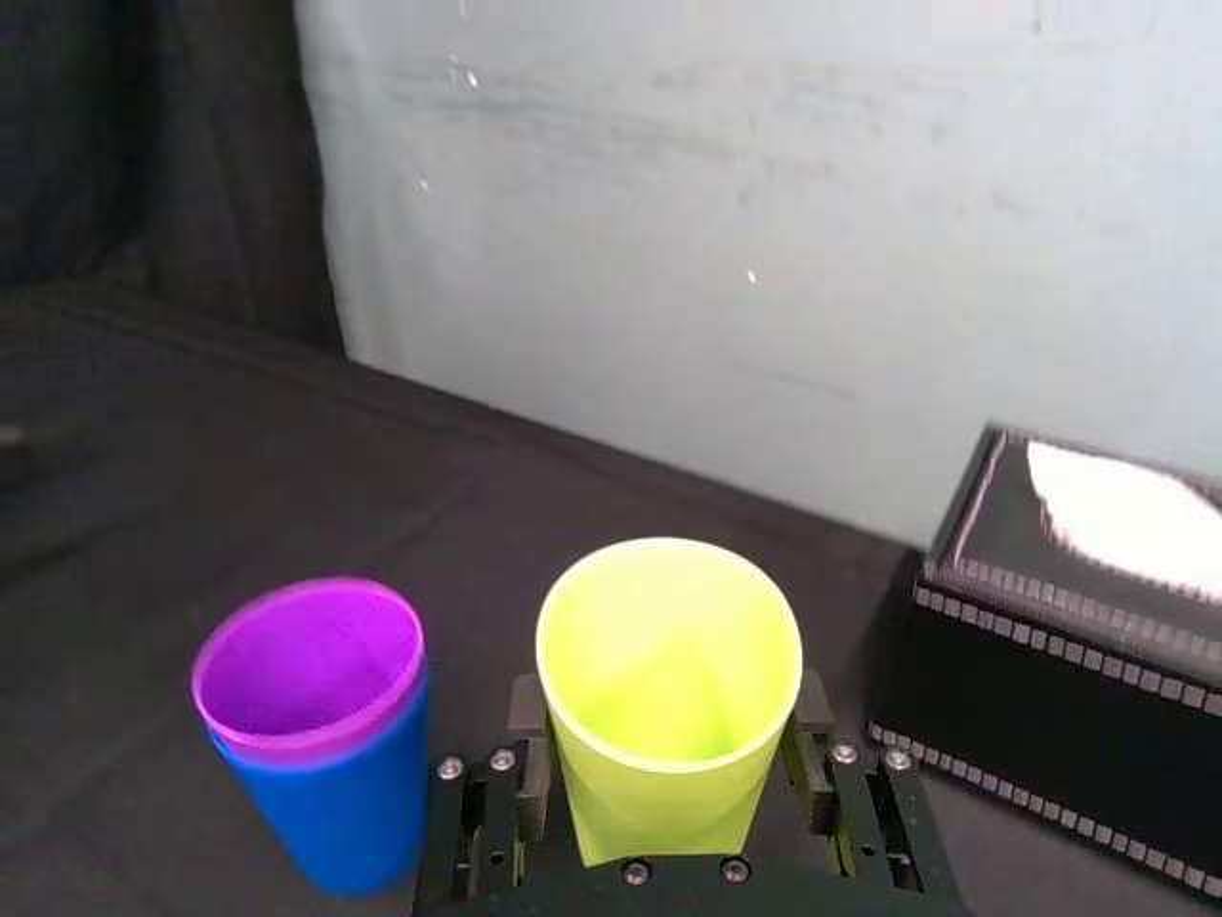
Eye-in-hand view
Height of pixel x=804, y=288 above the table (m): 0.041
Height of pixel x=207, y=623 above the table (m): 0.000
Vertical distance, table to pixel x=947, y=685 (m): 0.050
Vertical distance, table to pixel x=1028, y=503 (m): 0.095
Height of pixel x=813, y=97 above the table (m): 0.191
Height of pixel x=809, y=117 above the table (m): 0.177
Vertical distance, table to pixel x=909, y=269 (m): 0.075
